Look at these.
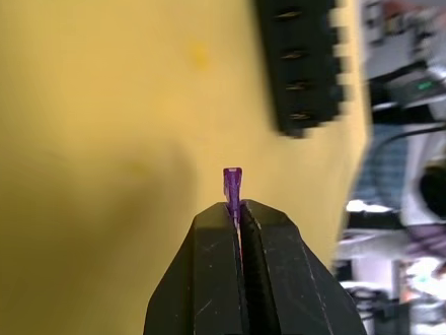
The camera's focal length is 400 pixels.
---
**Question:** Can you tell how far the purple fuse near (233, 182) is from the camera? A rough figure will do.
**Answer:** It's 10 centimeters away.

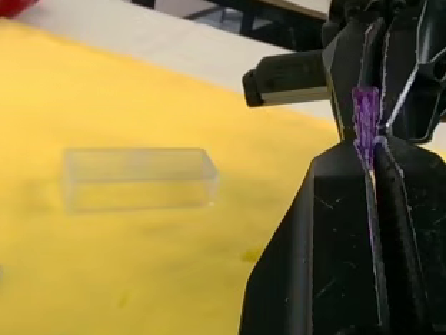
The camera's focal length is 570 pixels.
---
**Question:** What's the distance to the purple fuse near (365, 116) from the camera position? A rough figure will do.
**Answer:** 10 centimeters or so.

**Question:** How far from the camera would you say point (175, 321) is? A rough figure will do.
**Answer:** Around 29 centimeters.

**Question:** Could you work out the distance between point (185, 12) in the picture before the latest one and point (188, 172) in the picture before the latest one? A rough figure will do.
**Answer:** Around 5 centimeters, point to point.

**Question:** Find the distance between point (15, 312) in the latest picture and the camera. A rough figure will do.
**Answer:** 29 centimeters.

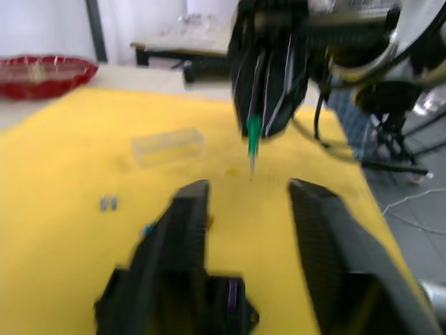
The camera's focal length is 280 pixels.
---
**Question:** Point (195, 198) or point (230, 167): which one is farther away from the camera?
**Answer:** Probably point (230, 167).

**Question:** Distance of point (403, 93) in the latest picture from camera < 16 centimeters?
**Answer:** No.

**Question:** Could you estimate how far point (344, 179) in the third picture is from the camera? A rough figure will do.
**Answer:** I'd say 34 centimeters.

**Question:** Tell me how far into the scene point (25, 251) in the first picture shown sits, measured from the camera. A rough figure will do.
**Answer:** Its depth is about 7 centimeters.

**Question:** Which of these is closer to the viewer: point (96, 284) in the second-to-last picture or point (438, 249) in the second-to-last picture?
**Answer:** Point (438, 249) in the second-to-last picture is in front.

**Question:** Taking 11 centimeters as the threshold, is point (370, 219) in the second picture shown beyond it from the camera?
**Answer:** No.

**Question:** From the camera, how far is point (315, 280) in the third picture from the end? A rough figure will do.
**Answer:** It's 7 centimeters away.

